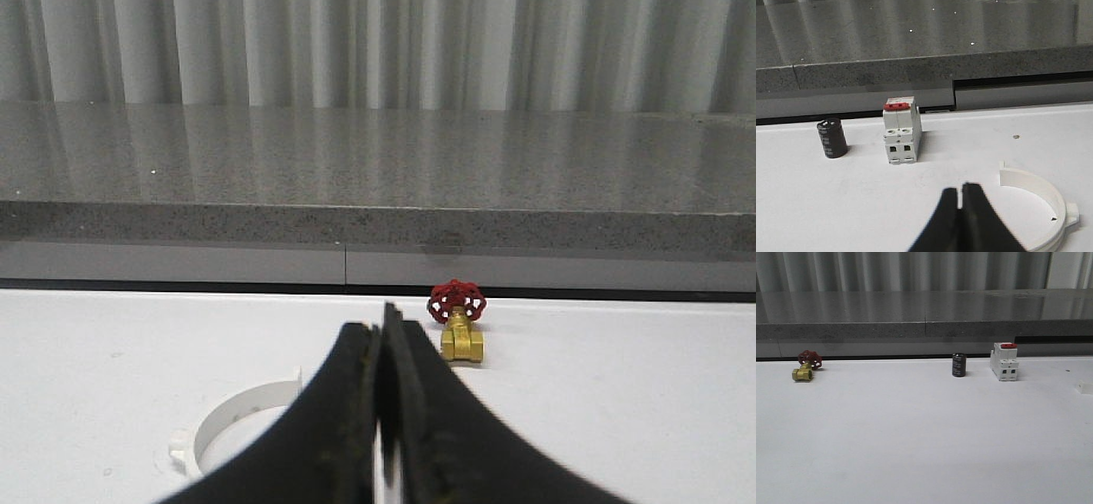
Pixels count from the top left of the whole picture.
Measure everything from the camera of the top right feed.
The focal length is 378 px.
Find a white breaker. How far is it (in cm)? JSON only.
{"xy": [901, 131], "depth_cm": 46.4}
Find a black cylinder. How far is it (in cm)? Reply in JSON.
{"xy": [832, 139], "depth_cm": 49.2}
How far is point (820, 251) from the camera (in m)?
0.358
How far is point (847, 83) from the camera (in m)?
0.561
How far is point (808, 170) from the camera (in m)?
0.482
